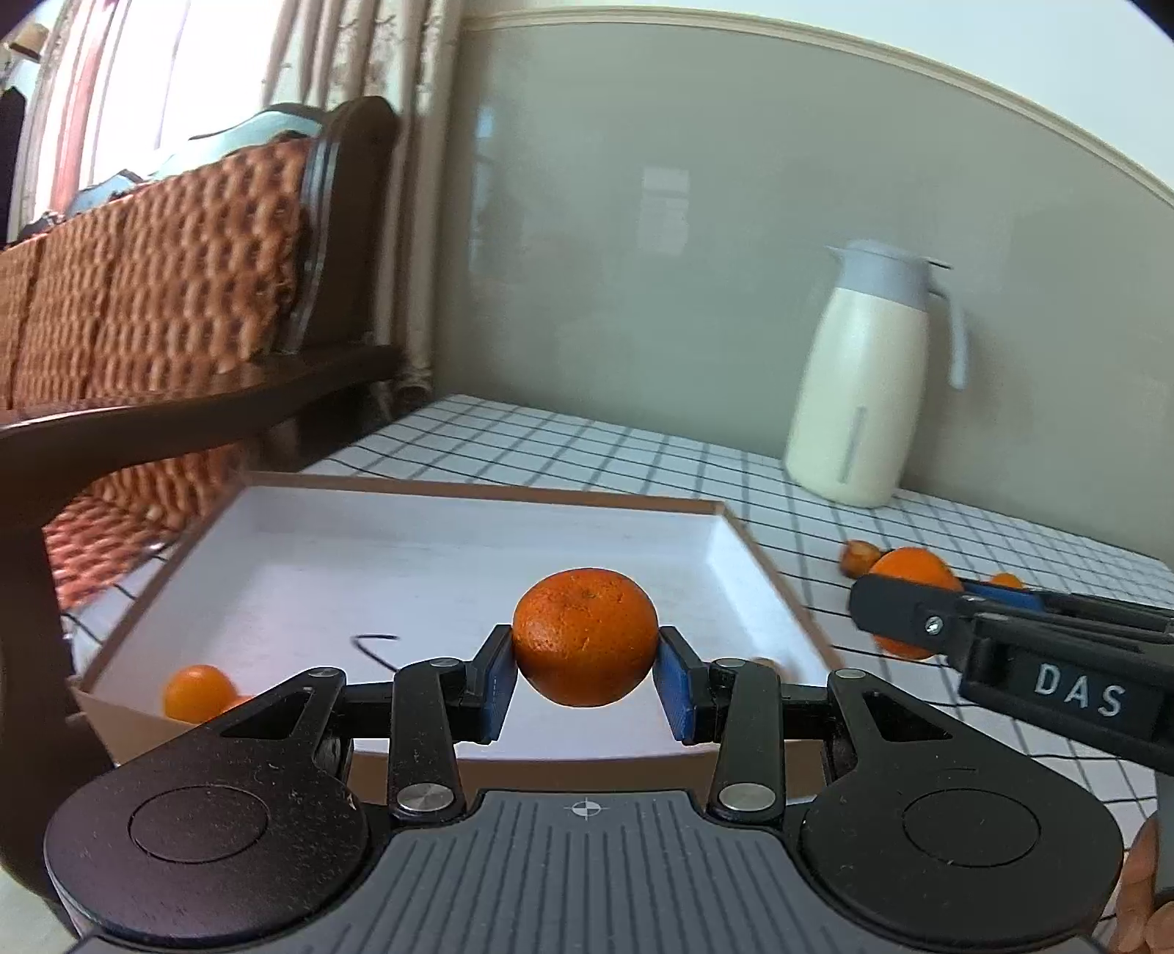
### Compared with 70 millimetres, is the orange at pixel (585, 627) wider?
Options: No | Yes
No

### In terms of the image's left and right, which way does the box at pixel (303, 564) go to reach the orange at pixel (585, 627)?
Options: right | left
right

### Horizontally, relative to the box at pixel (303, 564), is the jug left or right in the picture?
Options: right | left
right

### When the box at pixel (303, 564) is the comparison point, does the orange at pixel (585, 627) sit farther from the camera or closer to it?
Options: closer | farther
closer

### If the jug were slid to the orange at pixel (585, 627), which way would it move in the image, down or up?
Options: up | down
down

